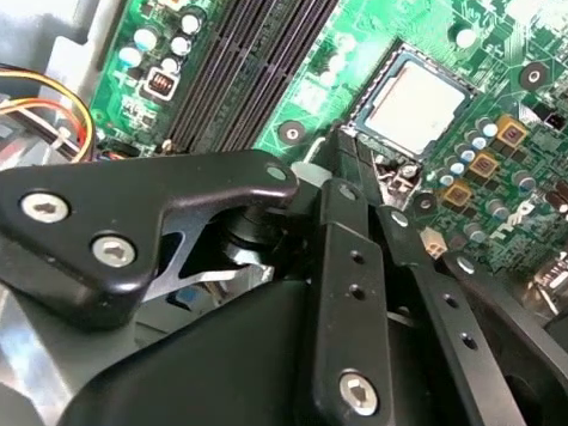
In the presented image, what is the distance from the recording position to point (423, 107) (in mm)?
192

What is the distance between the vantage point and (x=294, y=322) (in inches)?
3.14

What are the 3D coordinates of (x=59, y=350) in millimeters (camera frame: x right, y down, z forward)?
(-31, 19, 69)

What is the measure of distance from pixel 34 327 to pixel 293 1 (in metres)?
0.14

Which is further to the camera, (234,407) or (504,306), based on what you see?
(504,306)

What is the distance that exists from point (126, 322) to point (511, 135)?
18.0cm

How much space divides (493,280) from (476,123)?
0.11 metres

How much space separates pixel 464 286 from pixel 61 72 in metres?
0.18

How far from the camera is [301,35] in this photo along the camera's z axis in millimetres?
177

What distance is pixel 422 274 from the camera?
98 mm

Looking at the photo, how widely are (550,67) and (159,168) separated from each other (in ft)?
0.57

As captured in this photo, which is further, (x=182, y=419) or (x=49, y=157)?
(x=49, y=157)

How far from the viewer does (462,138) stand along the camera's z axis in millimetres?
206

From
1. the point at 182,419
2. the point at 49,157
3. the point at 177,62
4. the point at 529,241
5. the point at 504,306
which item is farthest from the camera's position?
the point at 529,241

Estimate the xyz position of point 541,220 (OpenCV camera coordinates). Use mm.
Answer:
(131, 4, 232)

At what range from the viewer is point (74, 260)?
0.07m

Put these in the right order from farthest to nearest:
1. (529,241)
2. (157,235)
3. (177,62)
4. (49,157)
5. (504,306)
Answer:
1. (529,241)
2. (49,157)
3. (177,62)
4. (504,306)
5. (157,235)

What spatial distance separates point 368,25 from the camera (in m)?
0.18

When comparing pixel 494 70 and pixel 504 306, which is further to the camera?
pixel 494 70

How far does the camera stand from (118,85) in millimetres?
197

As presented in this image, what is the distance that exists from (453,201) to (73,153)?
168mm

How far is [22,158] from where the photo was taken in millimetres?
186

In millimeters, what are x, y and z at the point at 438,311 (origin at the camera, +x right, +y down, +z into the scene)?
(29, 19, 88)
